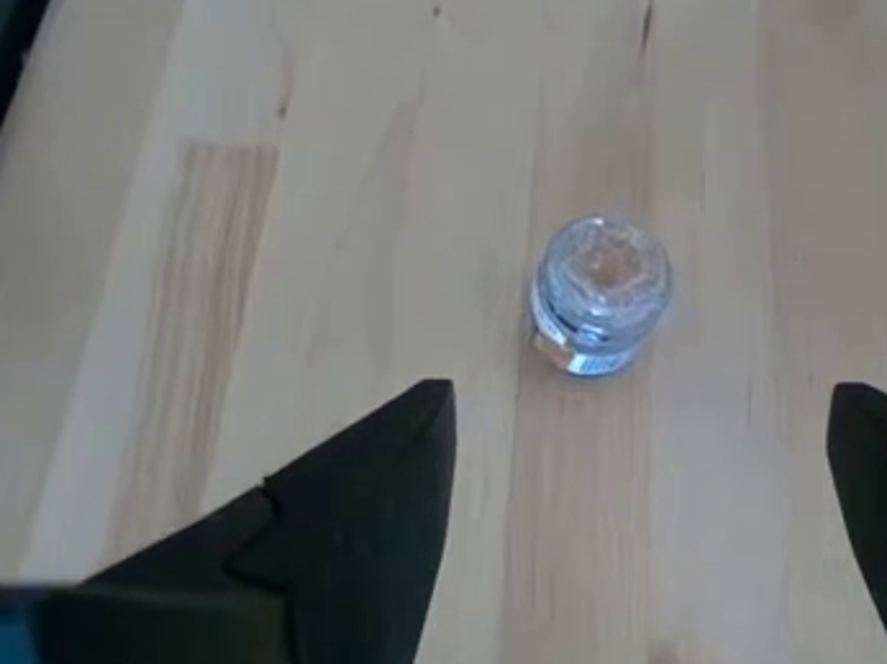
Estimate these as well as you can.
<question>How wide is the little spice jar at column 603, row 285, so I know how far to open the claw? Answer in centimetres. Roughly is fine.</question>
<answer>4 cm.</answer>
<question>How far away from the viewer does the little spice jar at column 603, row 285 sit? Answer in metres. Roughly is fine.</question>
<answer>0.24 m.</answer>
